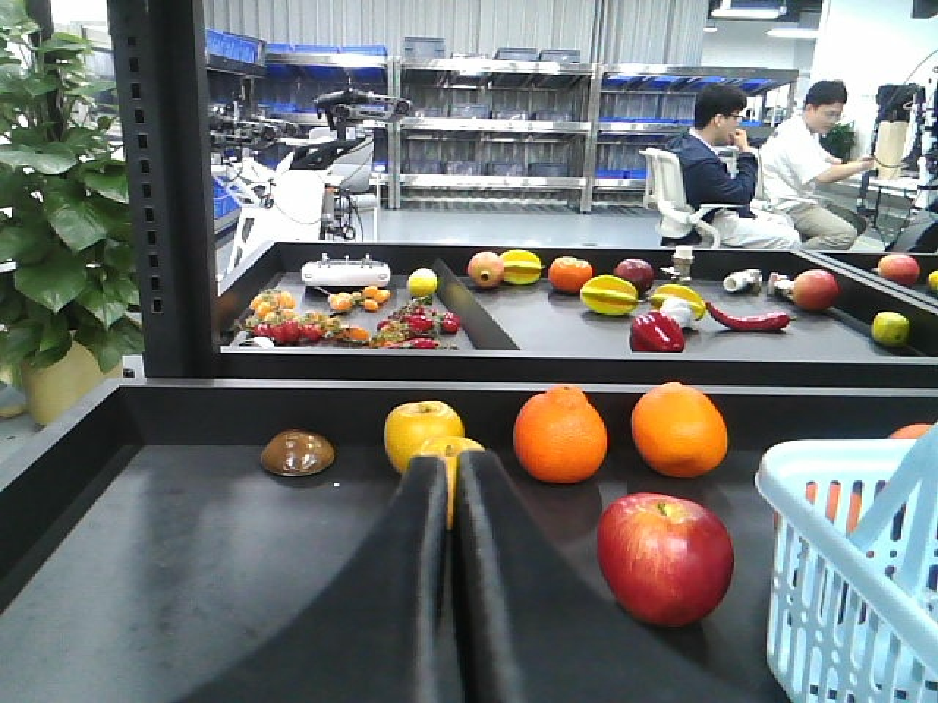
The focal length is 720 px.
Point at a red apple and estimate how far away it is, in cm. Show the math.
Pixel: (663, 557)
Opposite edges: (598, 559), (733, 559)
Apparent span = 733 - 598 = 135 px
True span ≈ 9.6 cm
Depth = focal length · true span / apparent span = 720 · 9.6 / 135 = 51.2 cm
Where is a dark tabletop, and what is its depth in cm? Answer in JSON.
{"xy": [178, 573], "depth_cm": 58.0}
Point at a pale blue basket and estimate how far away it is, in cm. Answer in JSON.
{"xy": [843, 579], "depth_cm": 38.2}
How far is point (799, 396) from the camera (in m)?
0.823
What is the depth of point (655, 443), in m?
0.741
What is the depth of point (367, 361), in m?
0.908
